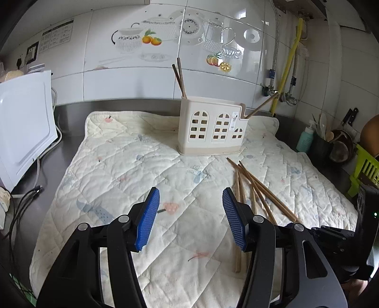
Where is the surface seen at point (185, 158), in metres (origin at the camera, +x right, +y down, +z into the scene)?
(-0.016, 0.013, 0.360)

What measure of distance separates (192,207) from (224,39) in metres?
0.541

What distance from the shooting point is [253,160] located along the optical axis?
403 mm

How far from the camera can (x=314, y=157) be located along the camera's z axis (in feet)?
1.573

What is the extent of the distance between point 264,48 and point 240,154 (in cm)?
46.6

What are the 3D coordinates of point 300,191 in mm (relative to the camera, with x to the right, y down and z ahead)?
(277, 96, 284)

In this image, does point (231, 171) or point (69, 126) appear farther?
point (69, 126)

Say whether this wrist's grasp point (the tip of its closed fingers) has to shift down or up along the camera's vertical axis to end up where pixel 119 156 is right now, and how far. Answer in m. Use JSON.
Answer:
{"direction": "up", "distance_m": 0.028}

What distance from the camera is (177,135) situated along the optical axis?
473 mm

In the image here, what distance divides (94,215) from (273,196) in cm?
33.4

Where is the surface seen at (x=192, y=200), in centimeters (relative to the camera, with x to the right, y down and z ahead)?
(0.3, 8.1, 24.6)

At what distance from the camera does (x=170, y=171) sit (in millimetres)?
308

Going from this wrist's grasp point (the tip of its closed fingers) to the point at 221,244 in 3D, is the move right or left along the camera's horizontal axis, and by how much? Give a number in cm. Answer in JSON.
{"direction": "right", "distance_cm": 4.2}

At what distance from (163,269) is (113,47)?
0.564 m

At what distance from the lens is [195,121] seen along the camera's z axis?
0.338 meters

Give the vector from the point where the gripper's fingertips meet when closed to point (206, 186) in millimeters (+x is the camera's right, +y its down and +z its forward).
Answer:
(31, 30, 152)

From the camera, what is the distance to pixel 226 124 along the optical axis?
36.4cm

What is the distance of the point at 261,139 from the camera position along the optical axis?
0.556m

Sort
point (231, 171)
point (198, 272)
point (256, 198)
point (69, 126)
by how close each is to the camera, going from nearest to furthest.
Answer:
point (198, 272), point (256, 198), point (231, 171), point (69, 126)

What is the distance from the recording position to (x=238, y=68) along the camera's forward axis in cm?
46.6

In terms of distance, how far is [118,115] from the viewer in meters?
0.420

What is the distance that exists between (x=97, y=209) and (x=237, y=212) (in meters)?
0.216

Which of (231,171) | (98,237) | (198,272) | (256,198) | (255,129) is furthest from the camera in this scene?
(255,129)

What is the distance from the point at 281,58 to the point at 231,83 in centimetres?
30.9

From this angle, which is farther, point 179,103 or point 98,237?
point 179,103

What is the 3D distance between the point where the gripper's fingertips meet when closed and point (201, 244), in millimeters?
101

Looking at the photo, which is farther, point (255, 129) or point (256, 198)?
point (255, 129)
